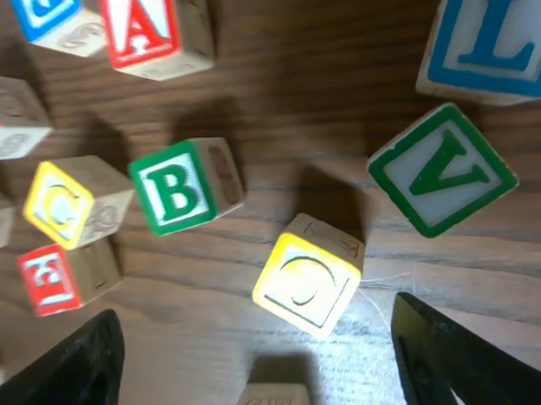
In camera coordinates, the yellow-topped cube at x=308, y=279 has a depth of one hundred twenty-four millimetres.
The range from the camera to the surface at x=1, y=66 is one hundred eighty millimetres.
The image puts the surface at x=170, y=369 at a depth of one hundred eighty-five millimetres.
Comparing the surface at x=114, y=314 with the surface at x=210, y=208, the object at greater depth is the surface at x=210, y=208.
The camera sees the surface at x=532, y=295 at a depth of one hundred thirty-five millimetres.
